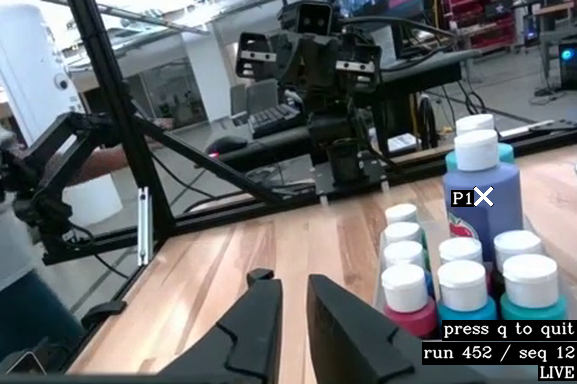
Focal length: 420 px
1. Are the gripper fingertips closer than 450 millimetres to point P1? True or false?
true
